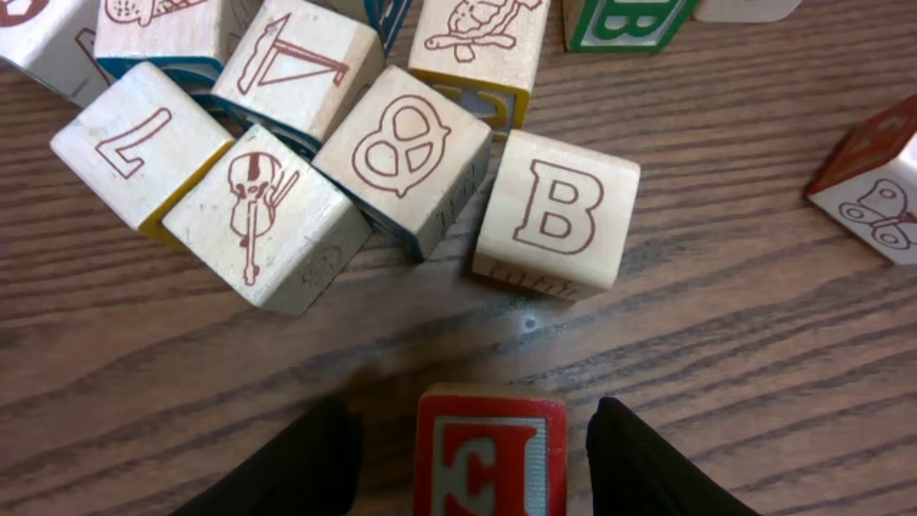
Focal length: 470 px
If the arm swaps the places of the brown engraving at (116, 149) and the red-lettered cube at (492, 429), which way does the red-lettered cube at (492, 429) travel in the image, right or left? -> Left
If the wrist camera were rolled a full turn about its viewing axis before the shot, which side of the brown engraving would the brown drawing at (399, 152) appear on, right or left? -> Right
